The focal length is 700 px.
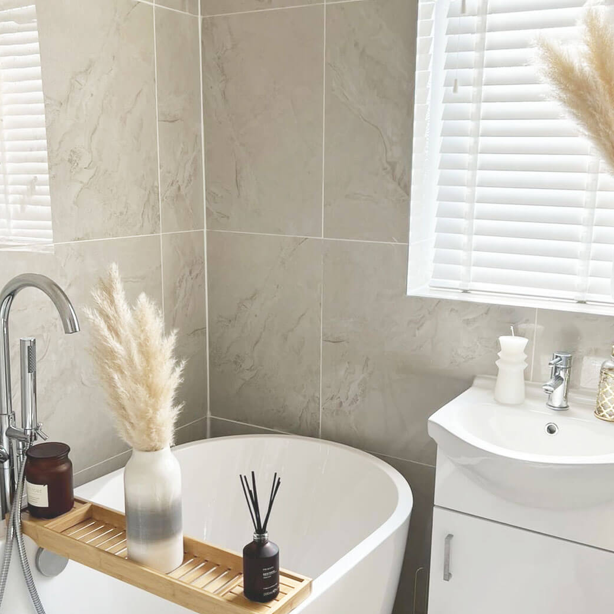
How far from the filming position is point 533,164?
187 centimetres

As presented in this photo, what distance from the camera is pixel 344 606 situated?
146 cm

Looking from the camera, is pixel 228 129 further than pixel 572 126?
Yes

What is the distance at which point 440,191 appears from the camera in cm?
201

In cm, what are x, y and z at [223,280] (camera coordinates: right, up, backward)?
(-27, 9, -230)

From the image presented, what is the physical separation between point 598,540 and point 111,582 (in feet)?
3.78

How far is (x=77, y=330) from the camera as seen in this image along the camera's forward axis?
1.40m

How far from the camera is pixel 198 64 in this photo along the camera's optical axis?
2202 millimetres

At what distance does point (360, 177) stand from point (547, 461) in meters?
0.97

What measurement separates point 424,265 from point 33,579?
129cm

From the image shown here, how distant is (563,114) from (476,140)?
0.36 m

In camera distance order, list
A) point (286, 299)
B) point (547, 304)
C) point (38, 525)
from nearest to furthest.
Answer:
point (38, 525) → point (547, 304) → point (286, 299)

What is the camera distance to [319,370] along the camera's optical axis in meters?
2.17

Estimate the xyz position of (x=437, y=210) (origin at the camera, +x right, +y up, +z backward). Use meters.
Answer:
(0.38, 0.28, -2.03)

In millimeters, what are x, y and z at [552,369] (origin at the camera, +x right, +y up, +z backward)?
(600, -153, -1720)

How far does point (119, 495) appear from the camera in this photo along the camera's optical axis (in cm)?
187

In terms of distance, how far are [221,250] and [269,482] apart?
750 millimetres

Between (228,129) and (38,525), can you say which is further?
(228,129)

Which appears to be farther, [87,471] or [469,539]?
[87,471]

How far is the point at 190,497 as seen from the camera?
81.3 inches

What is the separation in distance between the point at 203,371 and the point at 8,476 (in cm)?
85

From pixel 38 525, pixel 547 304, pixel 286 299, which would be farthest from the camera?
pixel 286 299

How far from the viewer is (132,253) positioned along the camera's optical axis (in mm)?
2026
